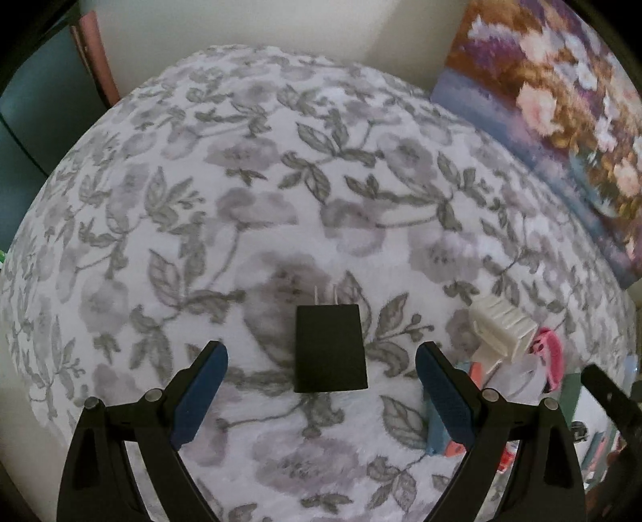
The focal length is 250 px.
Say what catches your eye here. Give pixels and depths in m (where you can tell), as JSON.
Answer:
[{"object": "dark cabinet", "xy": [36, 121]}, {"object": "white hair clip", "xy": [502, 327], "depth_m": 0.129}, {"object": "black plug adapter", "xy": [331, 348], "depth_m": 0.134}]

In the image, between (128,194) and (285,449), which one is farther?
(128,194)

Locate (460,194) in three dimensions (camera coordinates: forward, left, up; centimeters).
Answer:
(21.2, -14.2, 8.2)

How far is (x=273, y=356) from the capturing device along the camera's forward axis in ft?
0.509

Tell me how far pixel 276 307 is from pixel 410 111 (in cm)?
29.4

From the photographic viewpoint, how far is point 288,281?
171 millimetres

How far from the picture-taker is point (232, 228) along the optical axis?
7.11 inches

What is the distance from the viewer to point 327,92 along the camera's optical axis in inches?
10.00

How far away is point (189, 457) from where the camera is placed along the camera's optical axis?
12.4 cm

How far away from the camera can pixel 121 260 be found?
0.166 metres

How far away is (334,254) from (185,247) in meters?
0.117

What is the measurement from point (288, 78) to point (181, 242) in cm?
27.5

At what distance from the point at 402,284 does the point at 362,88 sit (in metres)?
0.277

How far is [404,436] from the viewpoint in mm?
142

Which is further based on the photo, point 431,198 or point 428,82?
point 428,82

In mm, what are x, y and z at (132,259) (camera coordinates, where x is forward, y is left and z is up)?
(167, 162, 14)

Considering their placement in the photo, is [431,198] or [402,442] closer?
[402,442]

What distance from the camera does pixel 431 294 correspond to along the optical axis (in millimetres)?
177
